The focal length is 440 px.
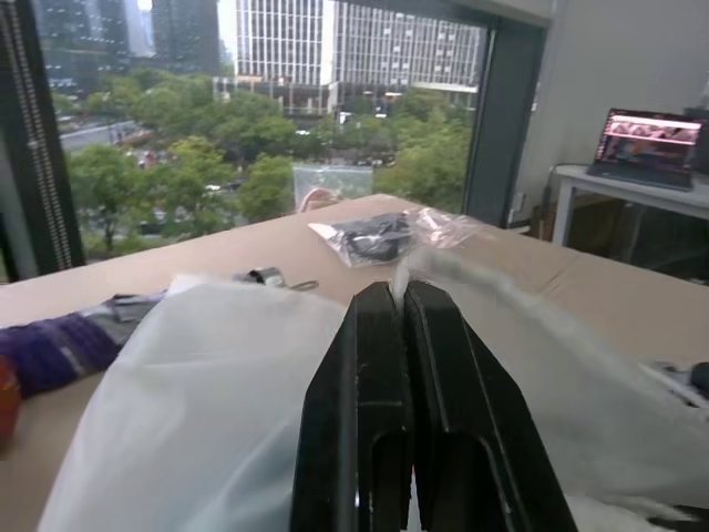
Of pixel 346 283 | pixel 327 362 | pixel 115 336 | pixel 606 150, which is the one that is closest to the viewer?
pixel 327 362

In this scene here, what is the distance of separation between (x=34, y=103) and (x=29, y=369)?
73.2 cm

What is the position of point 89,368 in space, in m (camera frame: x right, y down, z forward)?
(-0.188, 0.069, 0.310)

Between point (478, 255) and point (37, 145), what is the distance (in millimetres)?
826

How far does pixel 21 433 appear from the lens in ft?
0.854

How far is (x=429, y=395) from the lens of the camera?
0.206ft

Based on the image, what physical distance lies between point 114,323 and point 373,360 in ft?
1.043

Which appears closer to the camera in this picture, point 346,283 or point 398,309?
point 398,309

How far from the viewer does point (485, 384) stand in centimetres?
6.5

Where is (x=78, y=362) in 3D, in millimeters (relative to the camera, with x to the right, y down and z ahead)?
(-194, 64, 306)

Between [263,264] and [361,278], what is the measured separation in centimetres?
11.4

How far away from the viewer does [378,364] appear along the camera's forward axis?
0.067 meters

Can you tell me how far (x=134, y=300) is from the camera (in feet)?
1.124

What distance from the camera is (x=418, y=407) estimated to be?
2.60 inches

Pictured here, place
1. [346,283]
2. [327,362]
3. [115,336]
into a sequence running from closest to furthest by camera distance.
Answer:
[327,362]
[115,336]
[346,283]

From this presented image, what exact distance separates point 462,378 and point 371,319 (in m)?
0.019

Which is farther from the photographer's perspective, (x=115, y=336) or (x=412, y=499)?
(x=115, y=336)

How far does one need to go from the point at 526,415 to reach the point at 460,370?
0.036ft

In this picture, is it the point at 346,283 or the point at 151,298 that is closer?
the point at 151,298

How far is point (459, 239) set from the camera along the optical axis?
0.637 meters

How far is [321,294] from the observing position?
1.495ft

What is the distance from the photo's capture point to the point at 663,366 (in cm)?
36.7

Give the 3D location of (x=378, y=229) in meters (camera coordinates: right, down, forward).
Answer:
(0.033, -0.055, 0.584)
